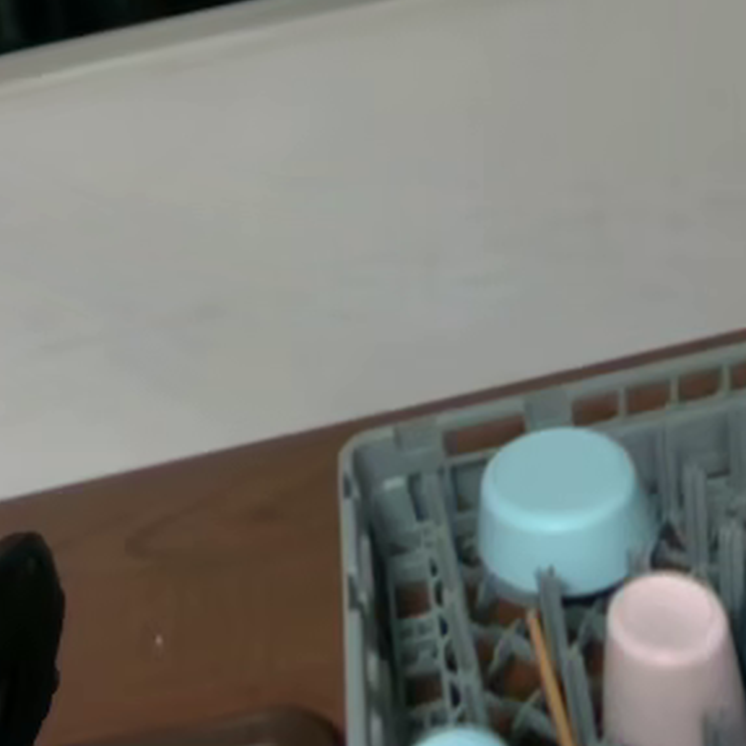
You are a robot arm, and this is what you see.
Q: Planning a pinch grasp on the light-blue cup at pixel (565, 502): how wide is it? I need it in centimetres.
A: I'd estimate 10.4 cm.
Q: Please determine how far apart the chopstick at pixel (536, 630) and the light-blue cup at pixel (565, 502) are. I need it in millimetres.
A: approx 78 mm
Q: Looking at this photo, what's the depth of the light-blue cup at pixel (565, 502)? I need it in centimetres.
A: That's 50.4 cm.
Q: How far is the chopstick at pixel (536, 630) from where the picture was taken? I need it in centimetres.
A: Roughly 50.4 cm from the viewpoint.
